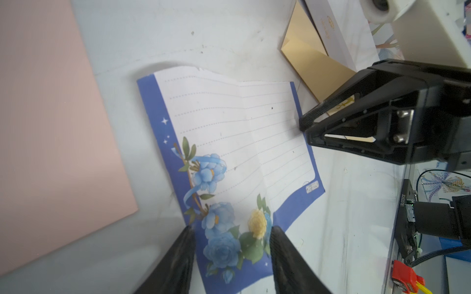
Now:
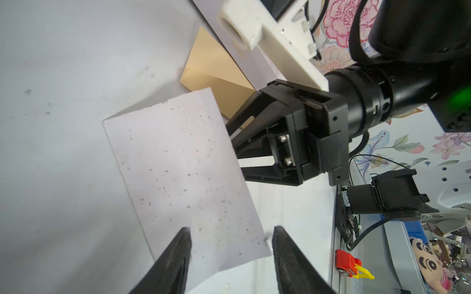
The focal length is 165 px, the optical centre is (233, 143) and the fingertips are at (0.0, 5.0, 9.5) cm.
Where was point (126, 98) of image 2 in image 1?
[245, 54]
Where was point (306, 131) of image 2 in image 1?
[436, 110]
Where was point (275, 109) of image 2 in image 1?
[405, 83]
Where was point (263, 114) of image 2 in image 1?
[385, 88]
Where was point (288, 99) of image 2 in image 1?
[421, 75]
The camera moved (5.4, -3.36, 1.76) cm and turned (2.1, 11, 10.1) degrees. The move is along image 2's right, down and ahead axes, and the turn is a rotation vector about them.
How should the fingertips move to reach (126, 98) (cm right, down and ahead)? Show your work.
Match in image 1: (245, 54)
Lens distortion: small
With the camera's turn undone = (245, 54) rotated by (-2.1, -11, -10.1) degrees = (198, 63)
Shift in x = 198 - 126 = 72 px
Pixels from centre = 198 - 233 = -35 px
Depth = (focal length × move right - pixels from centre × move ahead) / shift = (165 × 5.4 - (-35) × 1.76) / 72 = (891 - (-61.6)) / 72 = 952.6 / 72 = 13.2 cm
Right of the camera ≈ -8.5 cm
Down from the camera ≈ -3.4 cm
From the fingertips = (right, down, depth) - fingertips = (-8.5, -3.4, 13.2) - (0.0, 5.0, 9.5) = (-8.5, -8.4, 3.7) cm
Between the fingers? no
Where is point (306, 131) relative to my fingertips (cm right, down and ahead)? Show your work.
Match in image 1: (436, 110)
Lens distortion: small
With the camera's turn undone = (436, 110) rotated by (-2.1, -11, -10.1) degrees = (363, 95)
Shift in x = 363 - 306 = 57 px
Pixels from centre = 363 - 233 = 130 px
Depth = (focal length × move right - pixels from centre × move ahead) / shift = (165 × 5.4 - 130 × 1.76) / 57 = (891 - 228.8) / 57 = 662.2 / 57 = 11.6 cm
Right of the camera = (x - centre x) × depth / focal length = (306 - 233) × 11.6 / 165 = 5.1 cm
Down from the camera = (y - centre y) × depth / focal length = (131 - 143) × 11.6 / 165 = -0.8 cm
From the fingertips = (right, down, depth) - fingertips = (5.1, -0.8, 11.6) - (0.0, 5.0, 9.5) = (5.1, -5.8, 2.1) cm
Between the fingers? no
